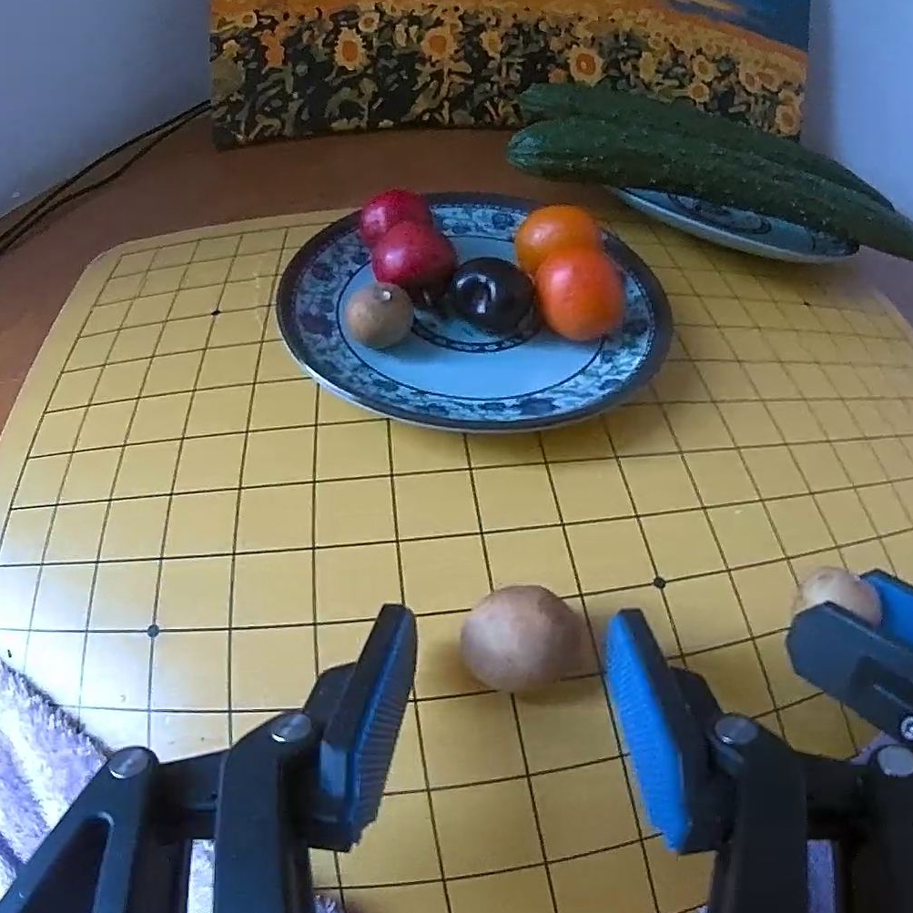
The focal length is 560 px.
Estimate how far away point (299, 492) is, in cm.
15.6
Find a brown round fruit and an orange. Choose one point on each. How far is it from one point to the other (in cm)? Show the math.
Brown round fruit: pixel (376, 314), depth ≈ 17.1 cm
Orange: pixel (578, 285), depth ≈ 18.0 cm
Gap in the image plane ≈ 6.7 cm
Depth gap = 18.0 − 17.1 = 0.9 cm
Distance = √(gap in the image plane² + depth gap²) = √(6.7² + 0.9²) = 6.8 cm
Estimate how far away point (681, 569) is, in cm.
15.5
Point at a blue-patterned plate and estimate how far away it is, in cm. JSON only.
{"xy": [451, 376], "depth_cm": 18.3}
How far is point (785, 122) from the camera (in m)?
0.379
